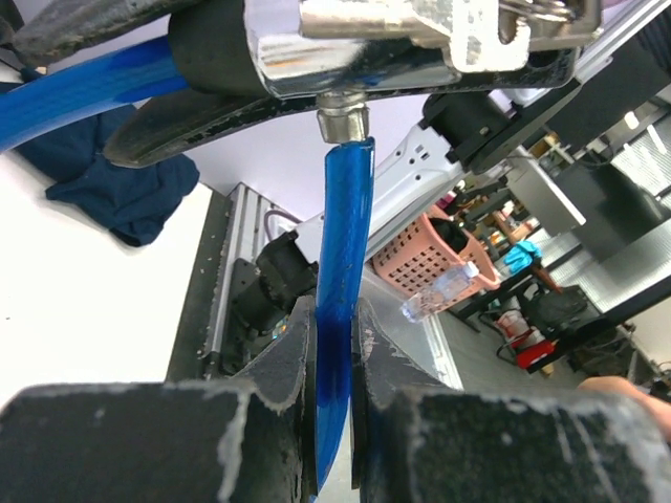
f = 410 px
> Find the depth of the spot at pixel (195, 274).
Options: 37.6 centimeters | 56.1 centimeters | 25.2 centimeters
56.1 centimeters
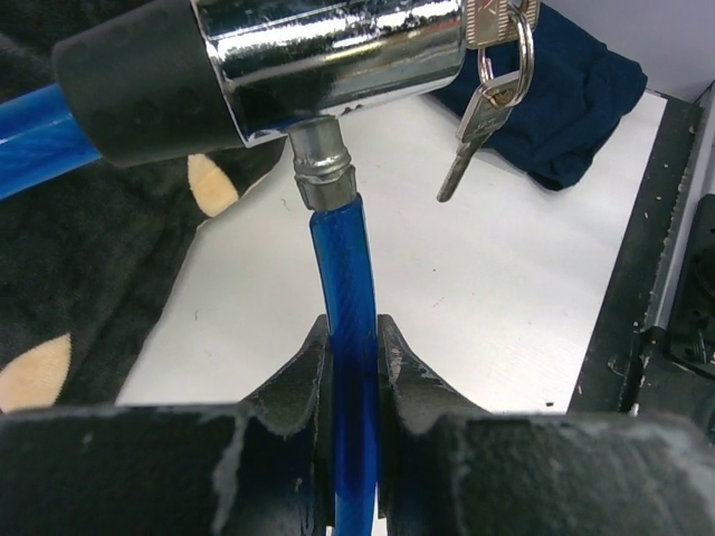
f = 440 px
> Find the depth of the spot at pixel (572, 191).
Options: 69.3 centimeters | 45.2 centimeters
45.2 centimeters
